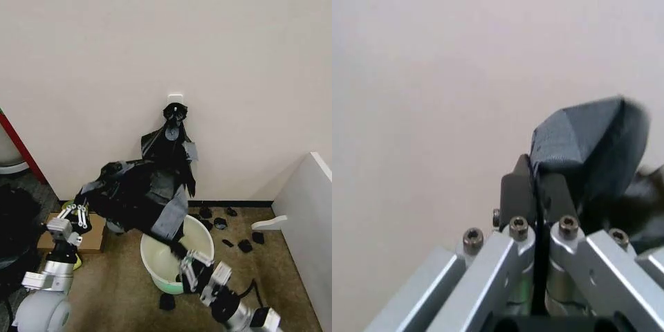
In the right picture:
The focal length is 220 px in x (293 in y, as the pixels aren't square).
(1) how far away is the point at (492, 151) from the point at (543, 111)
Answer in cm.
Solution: Close to 11 cm.
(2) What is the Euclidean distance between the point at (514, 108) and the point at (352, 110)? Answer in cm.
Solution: 27 cm or so.
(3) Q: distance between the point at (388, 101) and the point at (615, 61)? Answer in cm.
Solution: roughly 43 cm
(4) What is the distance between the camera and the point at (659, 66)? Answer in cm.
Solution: Estimated at 46 cm.
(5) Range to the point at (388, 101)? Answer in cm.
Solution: It's 39 cm away.
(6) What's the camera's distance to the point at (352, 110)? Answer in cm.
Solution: It's 38 cm away.
